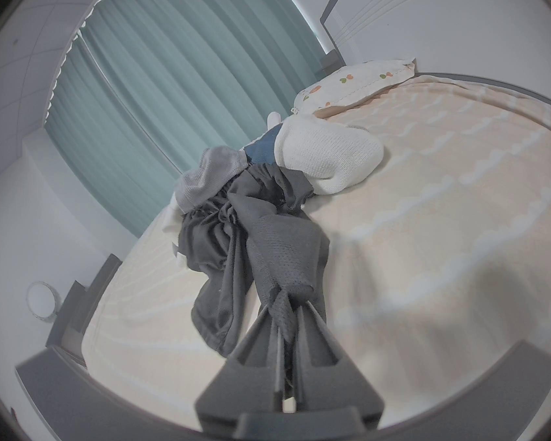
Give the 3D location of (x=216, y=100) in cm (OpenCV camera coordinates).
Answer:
(-50.7, -99.4, 119.0)

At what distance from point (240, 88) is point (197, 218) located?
137.6 centimetres

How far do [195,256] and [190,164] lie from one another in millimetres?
1639

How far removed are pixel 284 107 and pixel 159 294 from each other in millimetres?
1466

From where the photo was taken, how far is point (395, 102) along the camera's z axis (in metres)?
0.311

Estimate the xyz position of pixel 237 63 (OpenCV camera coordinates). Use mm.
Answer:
(-315, -1216, 1002)

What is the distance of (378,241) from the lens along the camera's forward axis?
0.462 ft

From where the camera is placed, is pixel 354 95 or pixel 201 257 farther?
pixel 354 95

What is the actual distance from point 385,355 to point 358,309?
0.130 feet

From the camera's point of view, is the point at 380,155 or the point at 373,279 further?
the point at 380,155

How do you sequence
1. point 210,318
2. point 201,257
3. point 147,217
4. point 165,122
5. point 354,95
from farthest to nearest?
point 147,217
point 165,122
point 354,95
point 201,257
point 210,318

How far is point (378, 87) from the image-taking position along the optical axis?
374mm

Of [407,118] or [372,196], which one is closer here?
[372,196]

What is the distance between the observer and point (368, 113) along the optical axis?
345 millimetres

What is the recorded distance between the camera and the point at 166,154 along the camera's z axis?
148.3 centimetres

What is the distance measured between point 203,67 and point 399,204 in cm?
164.2

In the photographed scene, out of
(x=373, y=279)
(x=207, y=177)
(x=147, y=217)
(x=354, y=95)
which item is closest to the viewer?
(x=373, y=279)

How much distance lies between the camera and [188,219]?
0.905ft

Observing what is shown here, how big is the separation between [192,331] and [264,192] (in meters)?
0.218

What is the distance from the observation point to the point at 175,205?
0.934ft

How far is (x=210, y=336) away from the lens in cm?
15.8

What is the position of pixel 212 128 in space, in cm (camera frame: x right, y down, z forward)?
(-56.9, -81.1, 135.0)

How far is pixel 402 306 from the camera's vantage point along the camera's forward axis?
0.094 meters
